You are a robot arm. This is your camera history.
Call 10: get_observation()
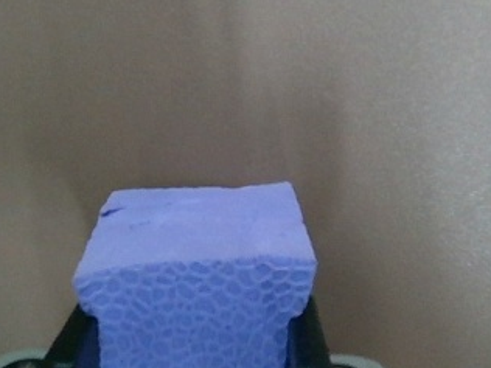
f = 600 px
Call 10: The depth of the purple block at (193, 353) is 14.2 cm.
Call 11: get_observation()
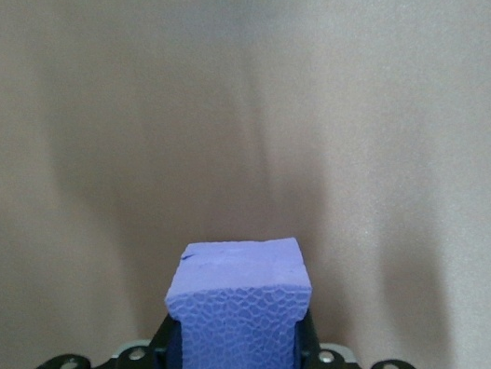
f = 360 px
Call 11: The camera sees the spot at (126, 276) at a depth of 21.1 cm.
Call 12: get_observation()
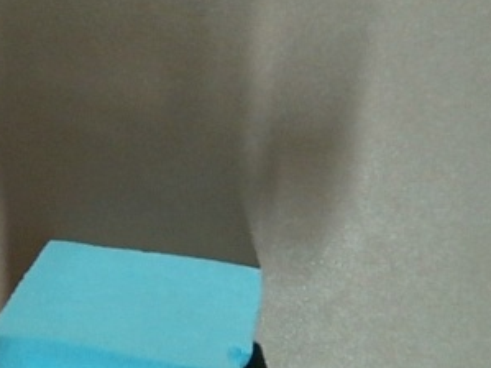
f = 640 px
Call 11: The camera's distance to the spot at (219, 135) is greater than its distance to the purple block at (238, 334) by 5.6 cm.
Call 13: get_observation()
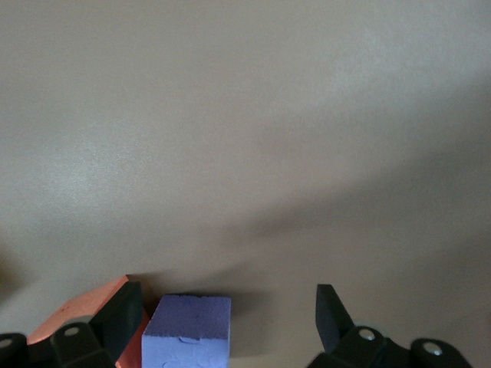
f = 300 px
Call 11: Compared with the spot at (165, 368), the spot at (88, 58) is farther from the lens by 7.3 cm.
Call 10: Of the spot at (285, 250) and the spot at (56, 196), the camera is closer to the spot at (285, 250).
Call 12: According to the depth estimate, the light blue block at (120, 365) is 12.9 cm from the camera.
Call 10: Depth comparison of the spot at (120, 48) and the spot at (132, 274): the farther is the spot at (120, 48).
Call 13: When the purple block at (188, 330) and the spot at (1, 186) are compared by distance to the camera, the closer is the purple block at (188, 330).
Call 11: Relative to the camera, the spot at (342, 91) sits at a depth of 17.7 cm.
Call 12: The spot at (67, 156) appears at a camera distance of 17.3 cm.
